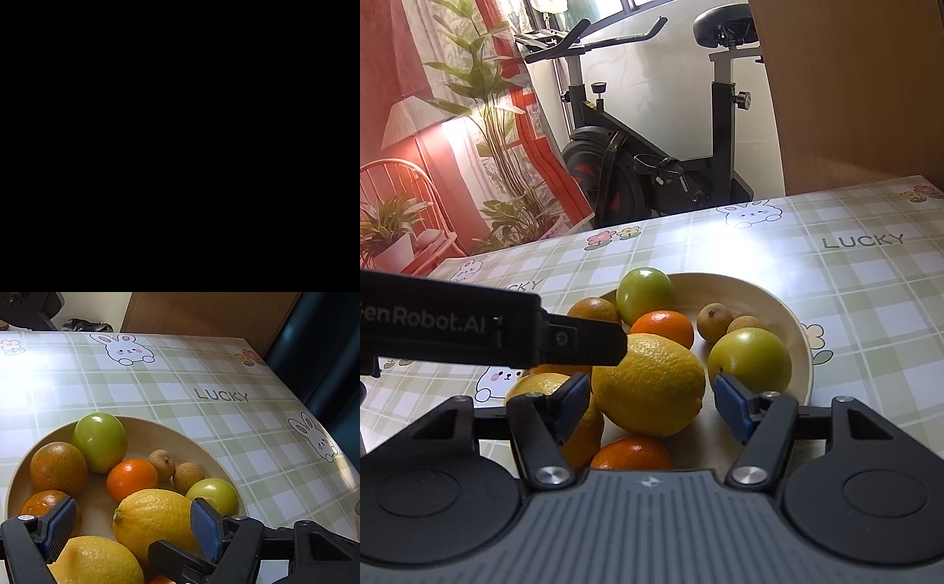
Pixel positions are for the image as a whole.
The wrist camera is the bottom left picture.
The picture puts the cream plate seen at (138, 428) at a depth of two hundred seventy-seven millimetres.
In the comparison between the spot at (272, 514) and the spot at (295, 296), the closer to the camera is the spot at (272, 514).
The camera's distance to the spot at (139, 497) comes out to one hundred ninety-five millimetres.
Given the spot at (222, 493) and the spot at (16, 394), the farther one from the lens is the spot at (16, 394).
